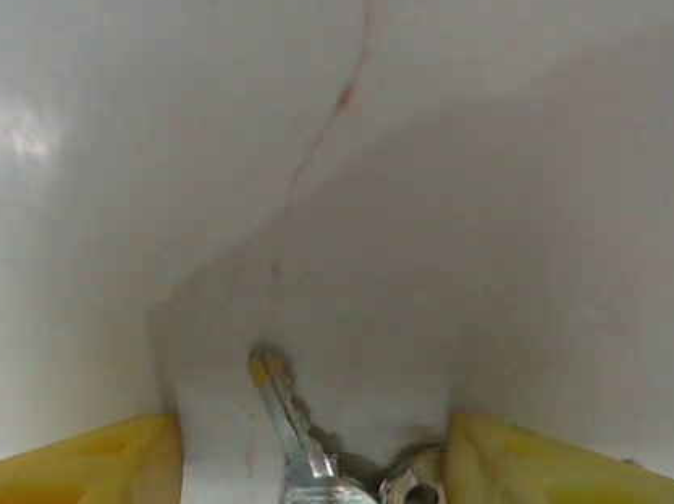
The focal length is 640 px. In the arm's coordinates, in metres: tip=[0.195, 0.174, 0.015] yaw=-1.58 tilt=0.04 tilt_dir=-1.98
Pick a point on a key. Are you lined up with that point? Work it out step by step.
Key: pixel (291, 438)
Where the gripper would land: (316, 447)
Offset right in the picture: about -0.004 m
Offset up in the picture: about 0.003 m
Picture right, in the arm's axes = (cos(yaw), sin(yaw)) = (cos(-1.58), sin(-1.58)) = (-0.009, -1.000)
Picture up, in the arm's axes = (-sin(yaw), cos(yaw)) = (1.000, -0.009)
Move = offset right * picture right + offset up * picture up = -0.004 * (-0.009, -1.000) + 0.003 * (1.000, -0.009) = (0.003, 0.004) m
Goal = tip + move = (0.195, 0.174) + (0.003, 0.004) = (0.198, 0.178) m
Distance to move = sqrt(0.003^2 + 0.004^2) = 0.005 m
Lined up (within 0.02 m)? 0.005 < 0.02, so yes
